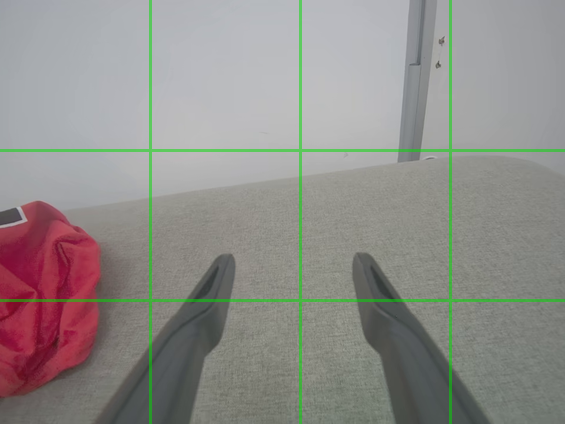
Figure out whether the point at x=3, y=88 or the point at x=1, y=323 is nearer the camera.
The point at x=1, y=323
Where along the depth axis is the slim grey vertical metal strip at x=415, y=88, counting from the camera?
0.559 meters
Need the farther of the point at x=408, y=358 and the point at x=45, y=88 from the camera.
The point at x=45, y=88
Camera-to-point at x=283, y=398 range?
0.166 meters
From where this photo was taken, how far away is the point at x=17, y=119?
0.503 meters
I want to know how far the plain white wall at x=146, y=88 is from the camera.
0.491 meters
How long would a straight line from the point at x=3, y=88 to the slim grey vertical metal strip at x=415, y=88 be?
0.728 meters
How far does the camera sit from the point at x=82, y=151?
0.537 meters
